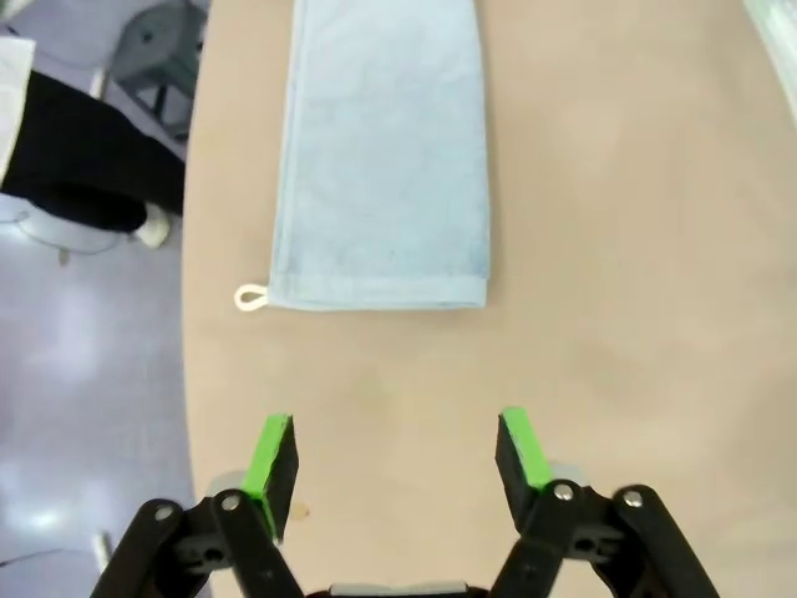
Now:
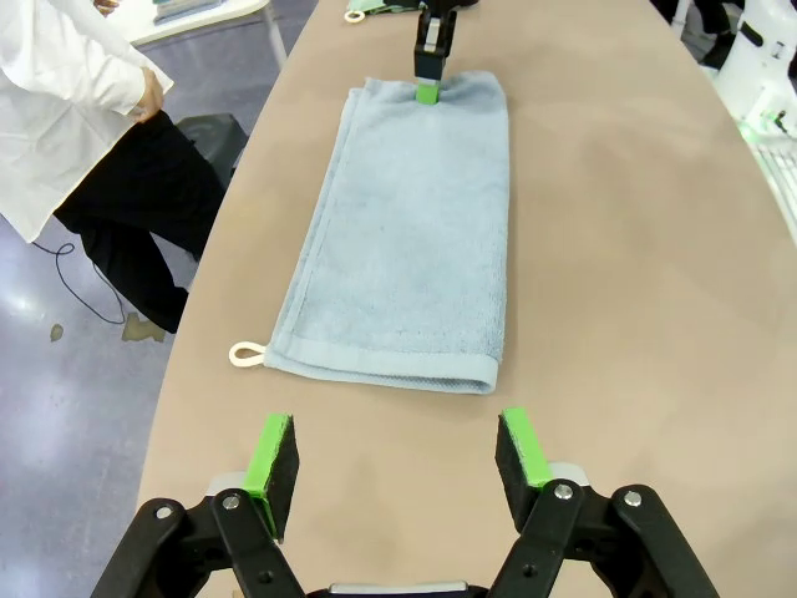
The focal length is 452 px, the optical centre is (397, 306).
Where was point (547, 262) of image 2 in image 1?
[530, 161]
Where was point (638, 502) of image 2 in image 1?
on the gripper
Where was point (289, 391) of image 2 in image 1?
[296, 328]
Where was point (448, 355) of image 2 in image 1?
[438, 273]
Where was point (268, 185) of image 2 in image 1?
[230, 111]
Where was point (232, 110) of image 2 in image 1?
out of view
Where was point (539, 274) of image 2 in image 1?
[523, 176]
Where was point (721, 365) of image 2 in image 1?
[711, 264]
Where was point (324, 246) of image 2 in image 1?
[300, 172]
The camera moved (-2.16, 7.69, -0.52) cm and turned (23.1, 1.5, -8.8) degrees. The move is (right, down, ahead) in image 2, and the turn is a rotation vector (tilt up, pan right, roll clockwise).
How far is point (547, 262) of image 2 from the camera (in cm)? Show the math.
In image 1: (530, 161)
Lens distortion: too large to triangulate
Depth by eye ≈ 35.0 cm
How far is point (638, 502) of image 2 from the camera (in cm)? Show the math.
In image 1: it moves with the camera, so can't triangulate
Depth by eye ≈ 8.9 cm
